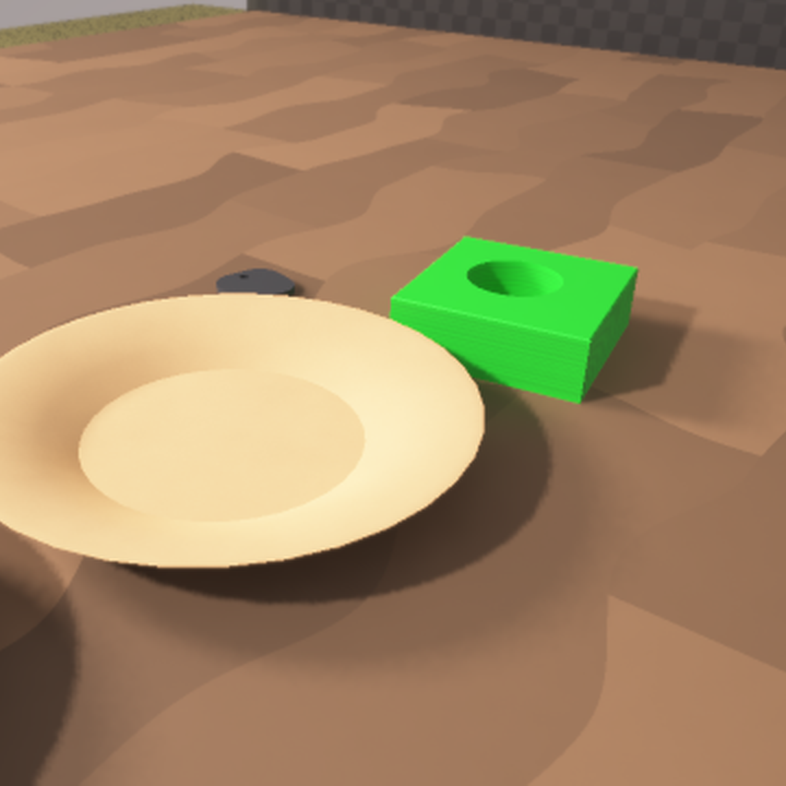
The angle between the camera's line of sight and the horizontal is 29°.
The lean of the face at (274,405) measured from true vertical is 90°.
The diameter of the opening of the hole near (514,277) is 0.032 m.
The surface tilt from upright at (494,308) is 88°.
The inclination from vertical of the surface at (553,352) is 0°.
